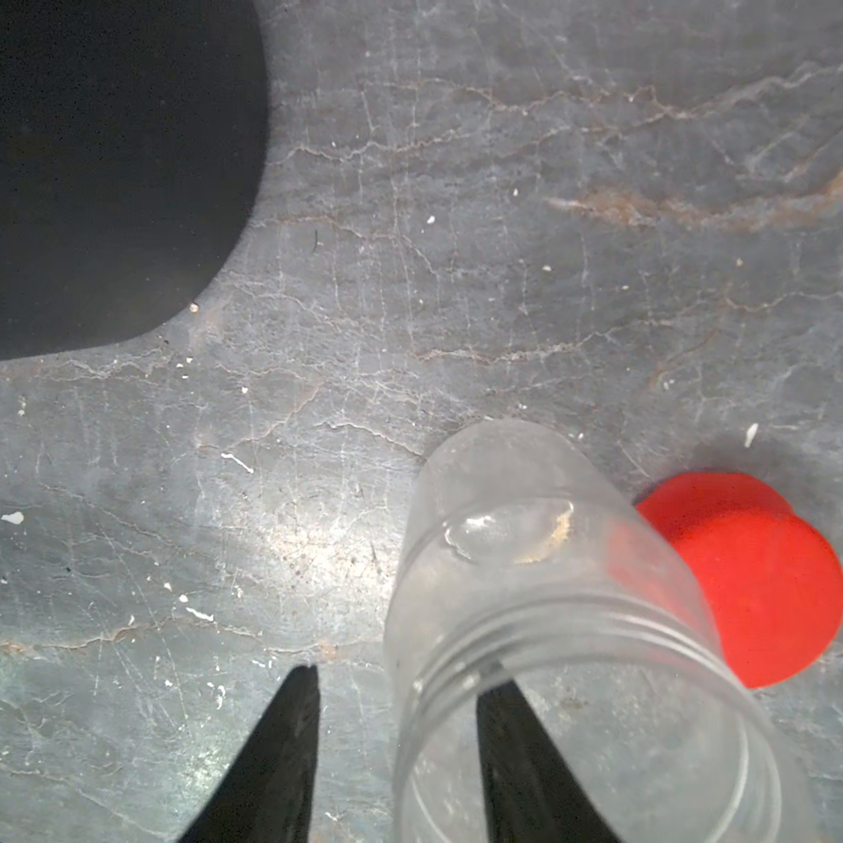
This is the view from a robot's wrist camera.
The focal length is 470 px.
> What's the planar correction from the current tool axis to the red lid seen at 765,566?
Right: 12.3 centimeters, down: 2.4 centimeters.
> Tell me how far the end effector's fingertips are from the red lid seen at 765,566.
13.9 centimeters.
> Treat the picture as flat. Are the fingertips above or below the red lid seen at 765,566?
Below.
